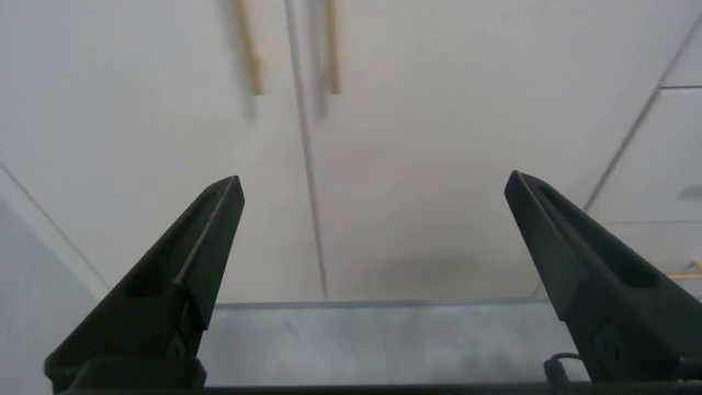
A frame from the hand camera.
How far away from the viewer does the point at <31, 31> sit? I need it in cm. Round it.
35 cm

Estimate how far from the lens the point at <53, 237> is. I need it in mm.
581 mm

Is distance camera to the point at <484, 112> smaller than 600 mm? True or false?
true

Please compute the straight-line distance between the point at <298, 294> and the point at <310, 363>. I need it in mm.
170 mm

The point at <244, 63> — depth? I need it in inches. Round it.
15 in

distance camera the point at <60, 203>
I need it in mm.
526 mm

